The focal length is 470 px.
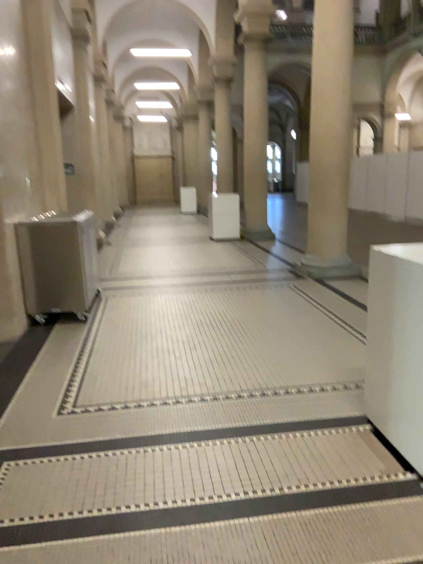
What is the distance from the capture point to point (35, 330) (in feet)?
14.5

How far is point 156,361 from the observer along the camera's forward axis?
360cm

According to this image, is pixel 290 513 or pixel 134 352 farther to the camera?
pixel 134 352

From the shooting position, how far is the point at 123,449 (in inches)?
96.5

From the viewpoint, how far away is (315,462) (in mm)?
2295

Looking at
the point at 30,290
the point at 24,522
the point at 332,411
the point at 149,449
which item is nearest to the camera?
the point at 24,522

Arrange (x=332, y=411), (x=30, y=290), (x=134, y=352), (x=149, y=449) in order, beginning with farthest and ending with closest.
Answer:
(x=30, y=290) → (x=134, y=352) → (x=332, y=411) → (x=149, y=449)

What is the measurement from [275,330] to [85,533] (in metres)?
2.64

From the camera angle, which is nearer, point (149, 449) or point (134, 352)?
point (149, 449)

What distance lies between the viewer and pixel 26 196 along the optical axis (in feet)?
15.0

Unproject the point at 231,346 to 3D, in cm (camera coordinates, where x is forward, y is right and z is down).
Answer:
(388, 16, 54)

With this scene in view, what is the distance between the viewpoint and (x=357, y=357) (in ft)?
11.8

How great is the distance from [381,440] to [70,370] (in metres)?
2.18

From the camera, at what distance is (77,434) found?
2607 mm

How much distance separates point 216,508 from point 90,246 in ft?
10.5

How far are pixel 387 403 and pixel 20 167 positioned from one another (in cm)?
377

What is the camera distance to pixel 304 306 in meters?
4.92

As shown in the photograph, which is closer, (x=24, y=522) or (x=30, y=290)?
(x=24, y=522)

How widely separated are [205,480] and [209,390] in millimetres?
925

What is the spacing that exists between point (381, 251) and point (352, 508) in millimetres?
1197

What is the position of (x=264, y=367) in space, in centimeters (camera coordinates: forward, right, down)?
(342, 38, 64)

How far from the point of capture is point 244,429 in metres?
2.61

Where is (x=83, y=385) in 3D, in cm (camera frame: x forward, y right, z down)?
(321, -88, 72)
